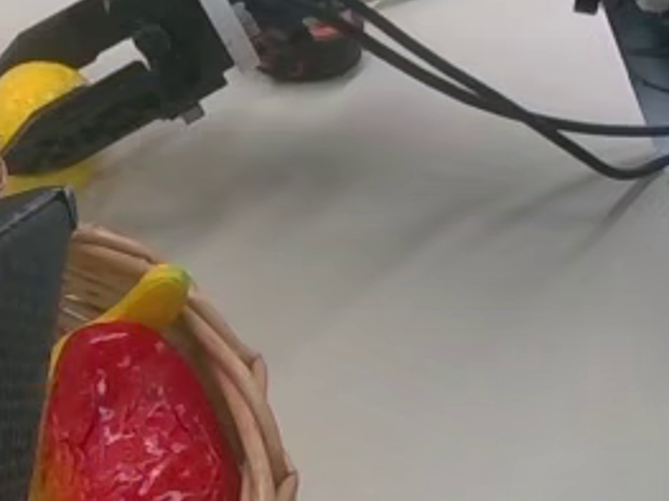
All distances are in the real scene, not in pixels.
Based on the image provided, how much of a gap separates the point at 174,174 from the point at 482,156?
142 millimetres

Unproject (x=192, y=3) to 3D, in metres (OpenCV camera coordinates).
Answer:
(-0.055, -0.095, 0.378)

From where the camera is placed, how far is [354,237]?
0.42 m

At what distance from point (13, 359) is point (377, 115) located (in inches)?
16.14

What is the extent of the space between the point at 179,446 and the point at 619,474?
0.561 feet

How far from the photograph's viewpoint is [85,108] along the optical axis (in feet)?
1.28

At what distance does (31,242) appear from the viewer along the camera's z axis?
89mm

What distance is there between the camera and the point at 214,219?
42.5 cm

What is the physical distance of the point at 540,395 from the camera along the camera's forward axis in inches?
14.59

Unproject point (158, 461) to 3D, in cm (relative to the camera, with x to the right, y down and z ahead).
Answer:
(-4.1, 4.9, 24.0)

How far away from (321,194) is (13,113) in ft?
0.44

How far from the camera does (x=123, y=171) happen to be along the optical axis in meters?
0.44

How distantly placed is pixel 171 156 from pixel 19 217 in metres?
0.37

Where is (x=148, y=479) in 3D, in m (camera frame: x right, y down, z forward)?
(-0.043, 0.053, 0.237)

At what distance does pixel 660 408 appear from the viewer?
370mm

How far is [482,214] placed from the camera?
1.437ft

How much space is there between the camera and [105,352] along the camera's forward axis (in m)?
0.26
